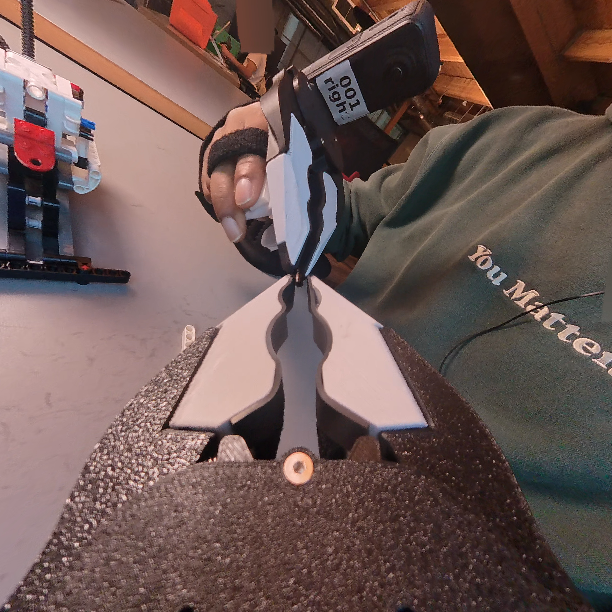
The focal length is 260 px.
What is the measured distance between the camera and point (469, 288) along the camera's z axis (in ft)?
0.807

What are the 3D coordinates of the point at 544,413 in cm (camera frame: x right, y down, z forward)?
(17.0, 7.7, 18.3)

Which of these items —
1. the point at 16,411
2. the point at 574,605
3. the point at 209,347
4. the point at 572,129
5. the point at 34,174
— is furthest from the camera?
the point at 572,129

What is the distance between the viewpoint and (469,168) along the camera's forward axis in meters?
0.307

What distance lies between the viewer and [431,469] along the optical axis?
0.183 ft

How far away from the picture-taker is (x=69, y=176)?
19.8 centimetres

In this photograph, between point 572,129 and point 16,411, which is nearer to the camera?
point 16,411

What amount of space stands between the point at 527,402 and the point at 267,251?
305 millimetres

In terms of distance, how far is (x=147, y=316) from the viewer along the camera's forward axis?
0.200 meters

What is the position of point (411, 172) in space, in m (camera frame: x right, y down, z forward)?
(0.148, -0.187, 0.360)

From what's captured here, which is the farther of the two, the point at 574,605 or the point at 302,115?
the point at 302,115

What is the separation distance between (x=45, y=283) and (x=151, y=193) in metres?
0.189

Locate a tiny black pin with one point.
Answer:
(298, 280)

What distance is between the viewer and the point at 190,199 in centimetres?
36.0

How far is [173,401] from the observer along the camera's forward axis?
0.228 feet

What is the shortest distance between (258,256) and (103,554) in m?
0.314

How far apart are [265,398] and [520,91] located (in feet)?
18.525

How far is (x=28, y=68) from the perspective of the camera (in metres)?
0.176
